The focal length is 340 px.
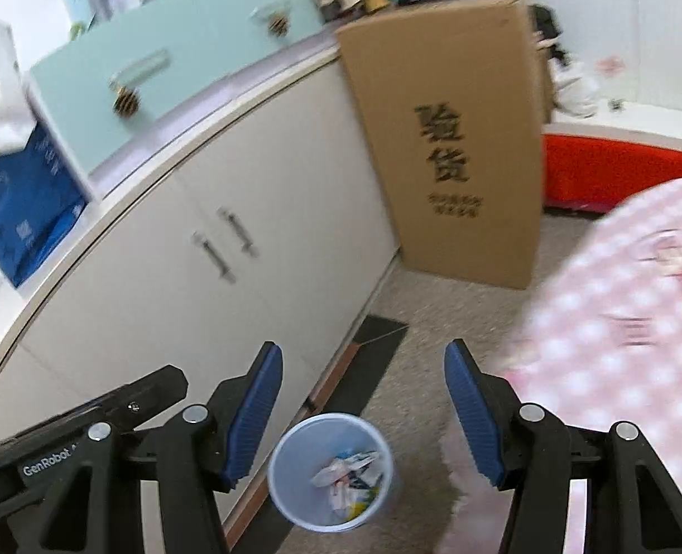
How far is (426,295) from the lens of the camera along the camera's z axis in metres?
1.102

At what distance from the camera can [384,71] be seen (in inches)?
26.94

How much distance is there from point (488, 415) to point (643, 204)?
25.1 cm

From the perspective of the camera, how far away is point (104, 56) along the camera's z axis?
39.9 cm

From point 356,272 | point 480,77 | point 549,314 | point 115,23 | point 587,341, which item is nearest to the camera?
point 587,341

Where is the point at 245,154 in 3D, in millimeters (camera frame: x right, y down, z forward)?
(-184, -230, 610)

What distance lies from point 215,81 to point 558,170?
1.066 m

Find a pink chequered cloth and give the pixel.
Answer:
[640,335]

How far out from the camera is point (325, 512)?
0.674 meters

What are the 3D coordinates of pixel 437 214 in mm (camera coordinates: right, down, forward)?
(275, -178, 944)

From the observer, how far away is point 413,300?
110.9 centimetres

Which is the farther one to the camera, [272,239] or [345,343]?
[345,343]

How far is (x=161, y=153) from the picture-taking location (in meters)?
0.544

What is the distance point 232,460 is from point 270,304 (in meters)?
0.694

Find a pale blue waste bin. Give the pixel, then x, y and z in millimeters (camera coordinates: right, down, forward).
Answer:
[300, 446], at (-91, 367, 678)

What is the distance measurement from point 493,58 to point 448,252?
615 mm

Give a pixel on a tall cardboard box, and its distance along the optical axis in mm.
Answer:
(451, 150), 765 mm

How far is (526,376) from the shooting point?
156 mm

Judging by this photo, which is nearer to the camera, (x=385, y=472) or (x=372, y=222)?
(x=385, y=472)

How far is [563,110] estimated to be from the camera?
2.930ft
